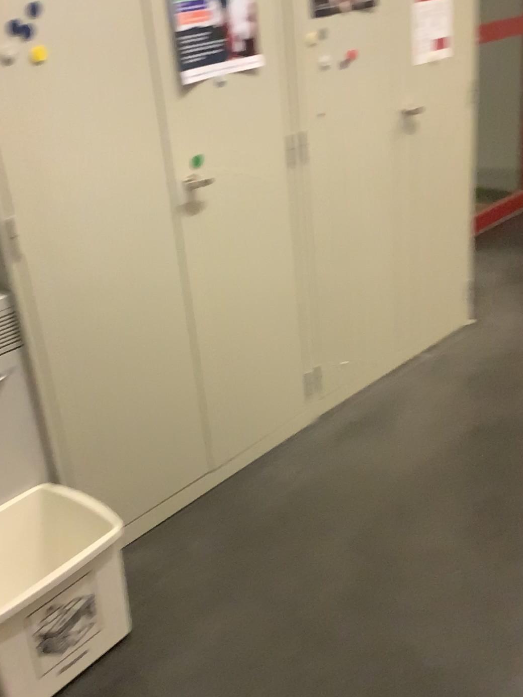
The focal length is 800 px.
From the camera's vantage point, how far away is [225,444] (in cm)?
249

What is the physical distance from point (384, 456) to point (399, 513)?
0.97 ft

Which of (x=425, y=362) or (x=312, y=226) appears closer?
(x=312, y=226)

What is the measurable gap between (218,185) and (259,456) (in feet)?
2.95

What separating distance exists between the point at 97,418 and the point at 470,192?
290cm

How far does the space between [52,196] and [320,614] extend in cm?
118

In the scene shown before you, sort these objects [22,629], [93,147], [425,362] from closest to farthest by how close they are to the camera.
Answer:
[22,629] → [93,147] → [425,362]

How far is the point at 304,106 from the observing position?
7.88 ft

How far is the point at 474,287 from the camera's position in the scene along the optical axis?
3.71m

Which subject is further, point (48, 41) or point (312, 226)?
point (312, 226)

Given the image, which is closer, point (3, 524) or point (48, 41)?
point (48, 41)

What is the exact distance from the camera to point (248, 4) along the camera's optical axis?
2.12 metres

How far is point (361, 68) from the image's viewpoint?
2.56 metres

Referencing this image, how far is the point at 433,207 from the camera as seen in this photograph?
307 centimetres

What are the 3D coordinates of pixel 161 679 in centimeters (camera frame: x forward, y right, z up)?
(181, -22, -74)

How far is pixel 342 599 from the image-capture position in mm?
1989

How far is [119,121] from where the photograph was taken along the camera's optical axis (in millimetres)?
1918

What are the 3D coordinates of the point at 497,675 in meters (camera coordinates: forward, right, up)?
(1.75, 0.50, -0.70)

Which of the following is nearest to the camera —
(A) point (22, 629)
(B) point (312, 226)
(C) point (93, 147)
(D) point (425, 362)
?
(A) point (22, 629)

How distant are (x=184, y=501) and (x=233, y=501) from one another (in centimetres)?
15

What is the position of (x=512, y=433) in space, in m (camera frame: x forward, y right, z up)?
(2.61, 0.81, -0.27)

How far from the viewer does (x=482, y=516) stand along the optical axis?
7.34 feet

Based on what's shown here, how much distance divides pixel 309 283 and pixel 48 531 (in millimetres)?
1146
